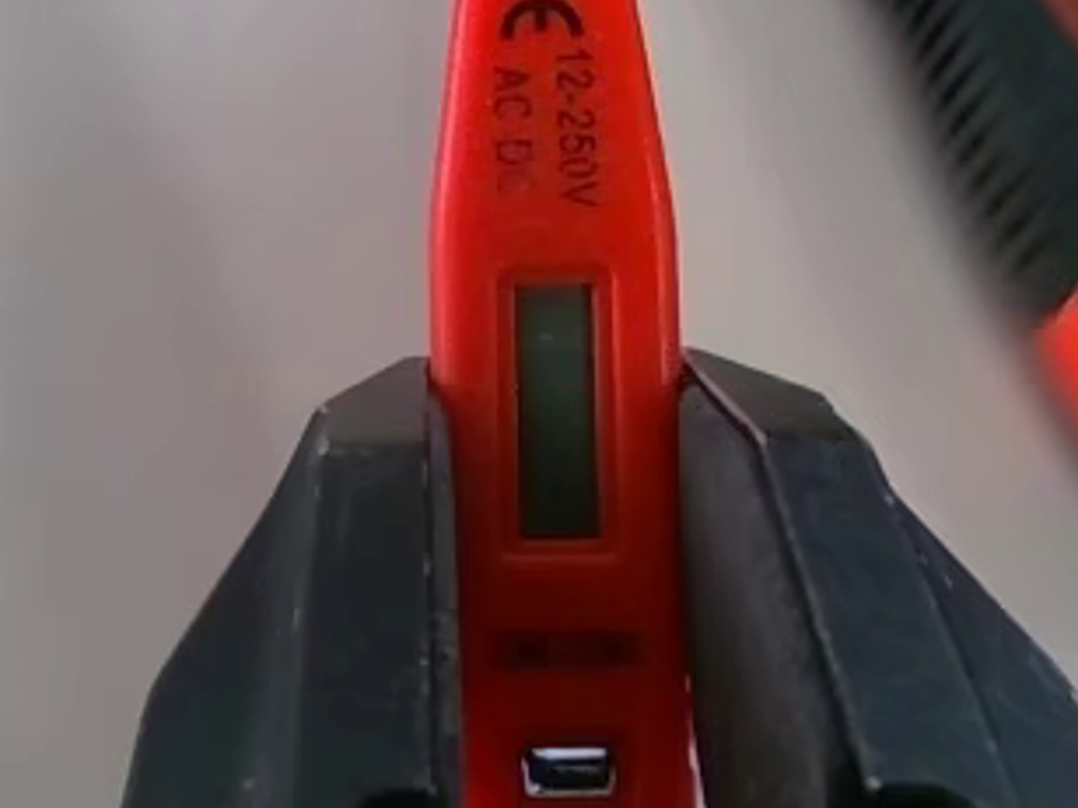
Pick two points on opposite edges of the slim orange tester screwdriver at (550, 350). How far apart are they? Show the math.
Actual size ~ 1.5 cm
Opposite edges: (432, 355), (680, 345)
Apparent size = sqrt((680 - 432)**2 + (355 - 345)**2) = 248 px
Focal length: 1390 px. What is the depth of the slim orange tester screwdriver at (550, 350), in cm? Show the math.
Depth = focal length * actual size / apparent size = 1390 * 1.5 / 248 = 8.4 cm
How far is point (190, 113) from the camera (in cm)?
13.0
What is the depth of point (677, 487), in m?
0.09
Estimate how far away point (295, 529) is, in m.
0.07
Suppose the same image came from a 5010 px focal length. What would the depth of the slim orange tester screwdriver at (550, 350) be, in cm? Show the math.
Depth = focal length * actual size / apparent size = 5010 * 1.5 / 248 = 30.3 cm
